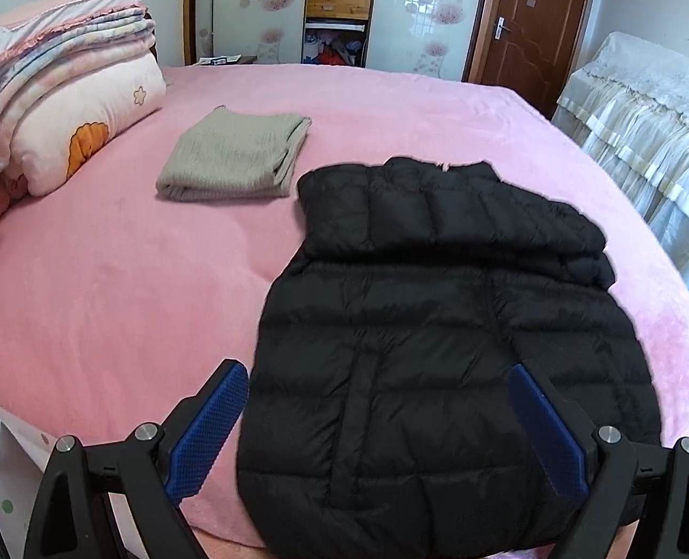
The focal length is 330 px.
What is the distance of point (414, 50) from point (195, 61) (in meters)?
1.612

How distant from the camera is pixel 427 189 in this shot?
0.415 meters

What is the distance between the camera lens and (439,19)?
1600 mm

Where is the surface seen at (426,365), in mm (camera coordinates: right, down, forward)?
(73, 78, 284)

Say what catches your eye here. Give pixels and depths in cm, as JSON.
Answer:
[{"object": "jacket", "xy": [446, 354], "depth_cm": 29.1}, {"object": "pink bed", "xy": [108, 284], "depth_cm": 37.9}, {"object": "folded beige garment", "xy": [234, 161], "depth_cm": 52.7}]

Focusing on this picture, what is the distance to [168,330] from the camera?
1.110 feet

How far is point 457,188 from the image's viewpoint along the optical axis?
420 mm

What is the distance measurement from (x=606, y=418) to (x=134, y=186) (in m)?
0.833

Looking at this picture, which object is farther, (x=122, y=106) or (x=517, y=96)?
(x=517, y=96)

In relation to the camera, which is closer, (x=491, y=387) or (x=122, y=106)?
(x=491, y=387)

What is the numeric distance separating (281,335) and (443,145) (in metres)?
0.637

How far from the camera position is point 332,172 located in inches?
17.82

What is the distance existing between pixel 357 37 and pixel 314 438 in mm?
2587

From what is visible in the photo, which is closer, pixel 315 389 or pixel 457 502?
pixel 457 502

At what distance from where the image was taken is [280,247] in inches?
17.75

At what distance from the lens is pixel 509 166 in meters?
0.683

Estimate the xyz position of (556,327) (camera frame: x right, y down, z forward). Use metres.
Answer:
(0.241, 0.057, 0.319)

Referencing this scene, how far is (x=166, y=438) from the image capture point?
69 mm
